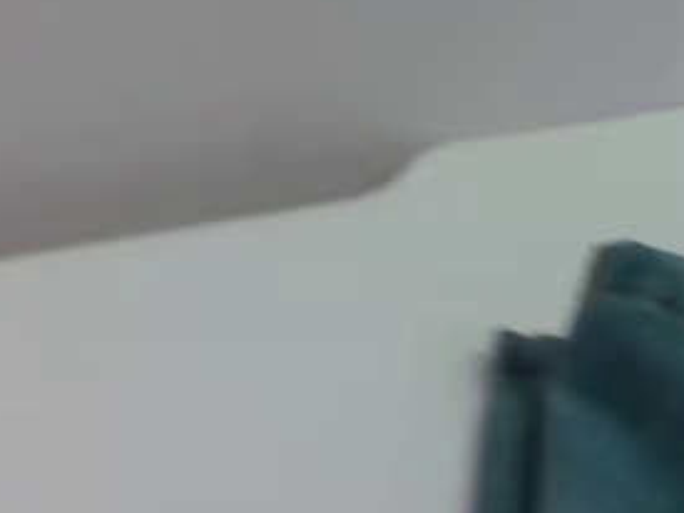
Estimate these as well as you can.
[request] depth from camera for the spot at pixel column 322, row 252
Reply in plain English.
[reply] It's about 404 mm away.
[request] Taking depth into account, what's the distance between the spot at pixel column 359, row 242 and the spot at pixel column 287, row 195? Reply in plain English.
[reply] Best guess: 54 mm.
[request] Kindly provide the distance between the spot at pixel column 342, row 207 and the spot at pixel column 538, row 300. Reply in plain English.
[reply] About 72 mm.
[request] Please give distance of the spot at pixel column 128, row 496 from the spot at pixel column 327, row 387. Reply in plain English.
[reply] About 65 mm, straight-line.
